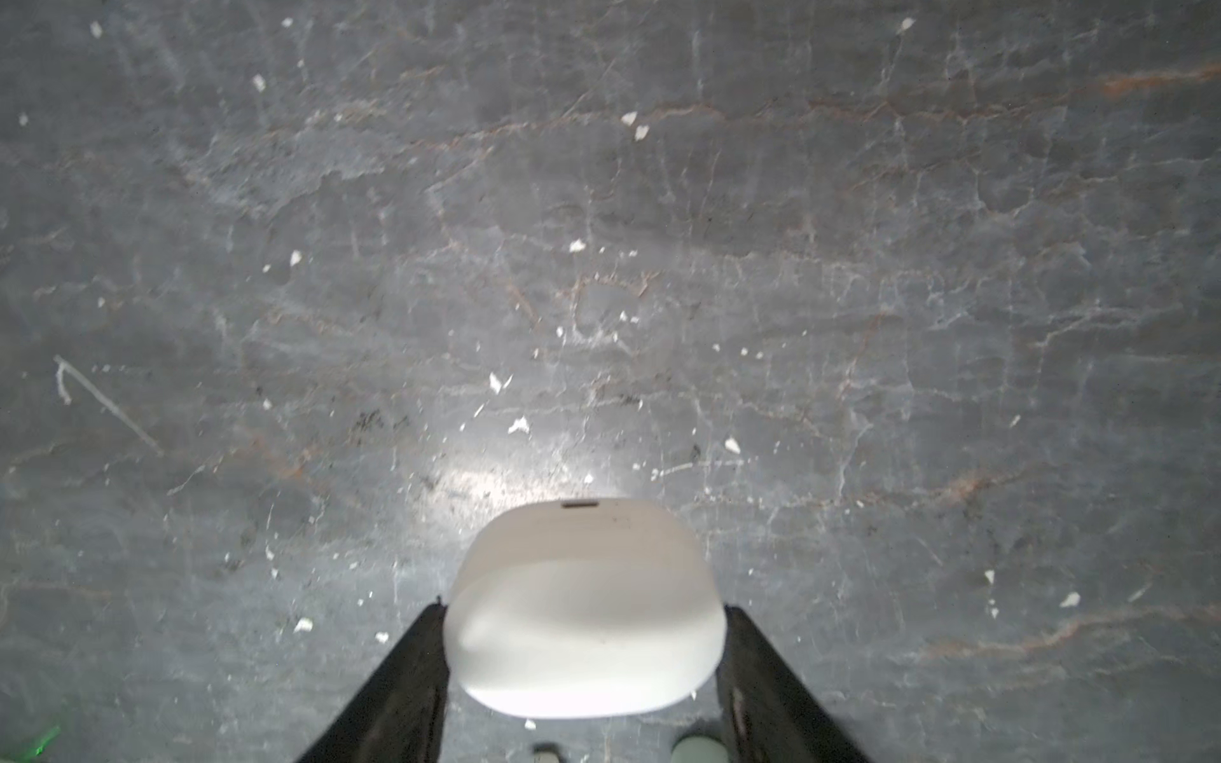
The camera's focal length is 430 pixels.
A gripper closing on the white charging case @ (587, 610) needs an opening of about 6 cm.
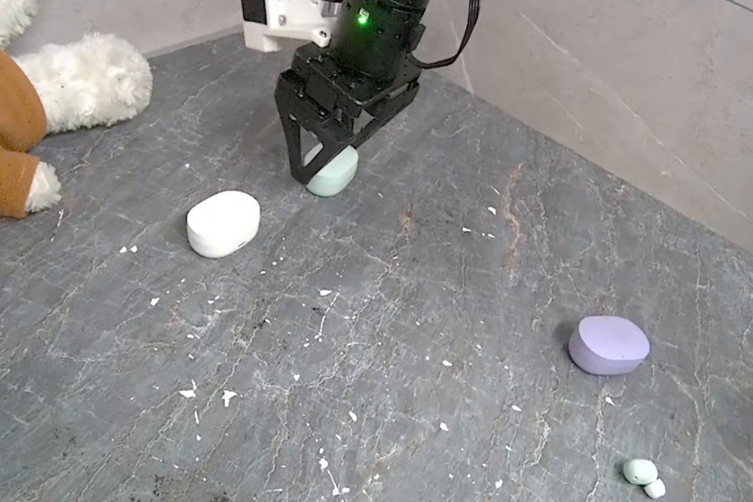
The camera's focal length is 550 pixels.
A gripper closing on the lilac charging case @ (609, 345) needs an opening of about 6 cm.
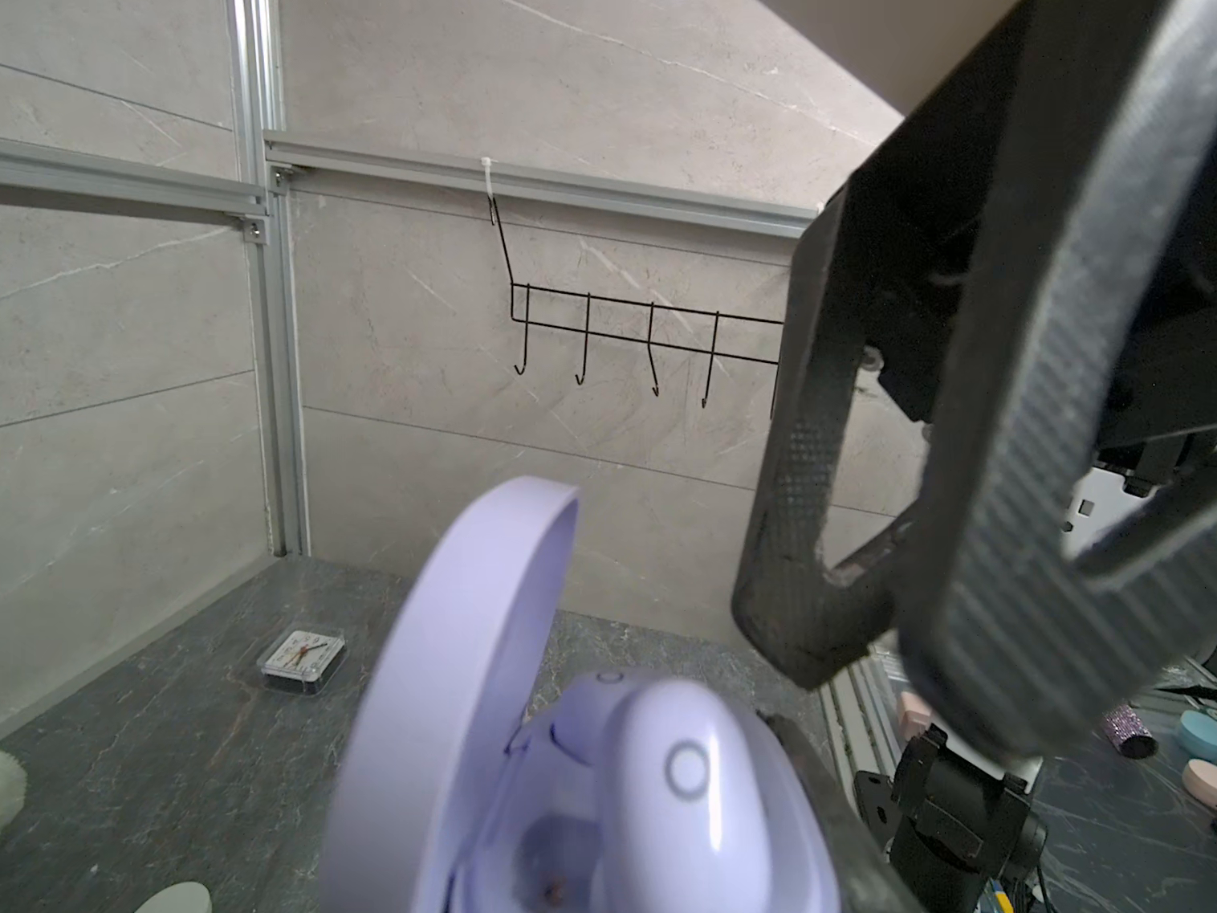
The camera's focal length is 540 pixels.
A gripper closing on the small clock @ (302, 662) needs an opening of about 7 cm.
